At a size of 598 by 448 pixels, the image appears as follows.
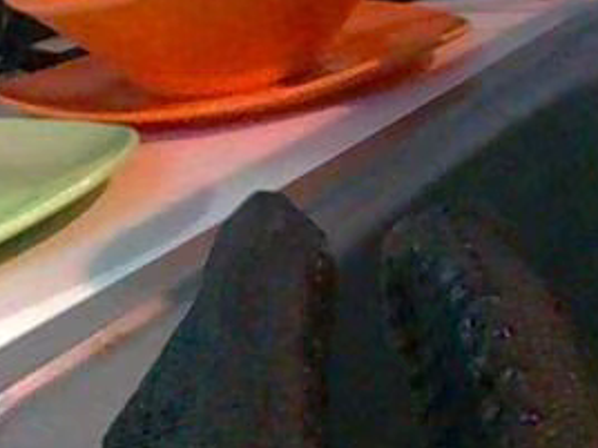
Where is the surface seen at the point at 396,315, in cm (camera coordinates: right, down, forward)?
(1.0, 0.9, 9.2)

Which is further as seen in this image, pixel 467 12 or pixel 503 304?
pixel 467 12

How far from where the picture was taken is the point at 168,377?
0.07m

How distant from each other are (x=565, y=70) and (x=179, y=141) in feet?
0.56

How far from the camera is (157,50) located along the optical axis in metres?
0.37

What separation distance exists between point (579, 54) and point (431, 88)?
0.07 m

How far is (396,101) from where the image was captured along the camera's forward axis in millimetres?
378

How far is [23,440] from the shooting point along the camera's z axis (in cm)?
18.2

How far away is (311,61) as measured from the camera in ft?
1.34

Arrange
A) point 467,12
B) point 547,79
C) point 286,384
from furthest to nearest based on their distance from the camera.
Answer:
point 467,12 > point 547,79 > point 286,384

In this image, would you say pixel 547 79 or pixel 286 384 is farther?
pixel 547 79

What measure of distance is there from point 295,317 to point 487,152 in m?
0.26

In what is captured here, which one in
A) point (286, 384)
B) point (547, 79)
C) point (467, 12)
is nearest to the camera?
point (286, 384)

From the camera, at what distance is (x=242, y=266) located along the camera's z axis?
85 mm

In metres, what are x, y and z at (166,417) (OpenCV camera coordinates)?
(-0.010, 0.014, 0.067)

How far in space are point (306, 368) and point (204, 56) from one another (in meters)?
0.32

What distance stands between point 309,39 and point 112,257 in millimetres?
168

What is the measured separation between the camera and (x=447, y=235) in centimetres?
8.7

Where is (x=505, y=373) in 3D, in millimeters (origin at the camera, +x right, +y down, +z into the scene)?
(16, 11, 69)

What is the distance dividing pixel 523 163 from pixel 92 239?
16.6 centimetres

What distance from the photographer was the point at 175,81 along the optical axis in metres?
0.39

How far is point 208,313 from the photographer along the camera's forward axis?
0.257 feet

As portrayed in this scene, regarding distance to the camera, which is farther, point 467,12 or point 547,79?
point 467,12
